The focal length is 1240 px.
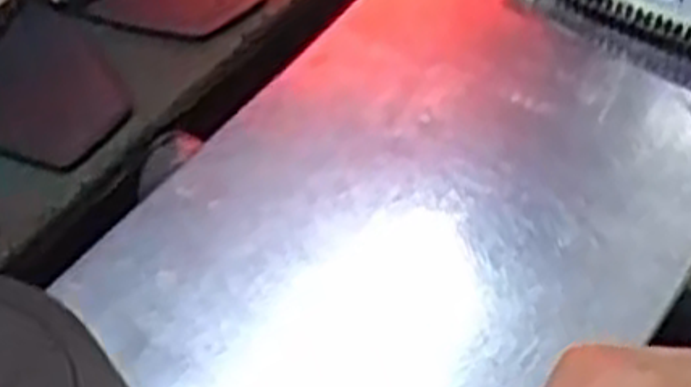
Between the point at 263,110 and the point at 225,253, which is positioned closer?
the point at 225,253

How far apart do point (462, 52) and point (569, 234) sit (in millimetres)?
120

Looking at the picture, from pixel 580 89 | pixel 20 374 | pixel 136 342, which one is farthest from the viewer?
pixel 580 89

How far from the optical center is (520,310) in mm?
460

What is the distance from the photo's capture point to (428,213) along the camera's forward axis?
1.630 ft

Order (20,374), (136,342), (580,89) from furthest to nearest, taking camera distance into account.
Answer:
(580,89) → (136,342) → (20,374)

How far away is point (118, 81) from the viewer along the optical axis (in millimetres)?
560

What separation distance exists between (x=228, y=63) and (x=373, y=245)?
139 mm

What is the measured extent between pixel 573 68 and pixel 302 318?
0.186 meters

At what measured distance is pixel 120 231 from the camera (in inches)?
18.88

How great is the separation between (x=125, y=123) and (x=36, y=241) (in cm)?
6.8

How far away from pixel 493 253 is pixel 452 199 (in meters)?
0.032

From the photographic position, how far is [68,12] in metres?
0.607

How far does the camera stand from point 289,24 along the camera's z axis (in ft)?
1.999

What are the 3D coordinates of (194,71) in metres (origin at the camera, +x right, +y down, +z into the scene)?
(-0.070, -0.056, 0.573)

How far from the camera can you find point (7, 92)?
0.555m

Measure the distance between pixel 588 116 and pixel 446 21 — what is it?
0.283 ft

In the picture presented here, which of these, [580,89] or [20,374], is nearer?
[20,374]

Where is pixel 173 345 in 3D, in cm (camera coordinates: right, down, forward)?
(-6.2, 5.5, 45.0)

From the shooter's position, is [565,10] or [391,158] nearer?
[391,158]

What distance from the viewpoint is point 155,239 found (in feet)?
1.572

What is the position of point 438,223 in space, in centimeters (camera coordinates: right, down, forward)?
(3.8, 1.2, 49.8)

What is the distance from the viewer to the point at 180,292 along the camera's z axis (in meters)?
0.463
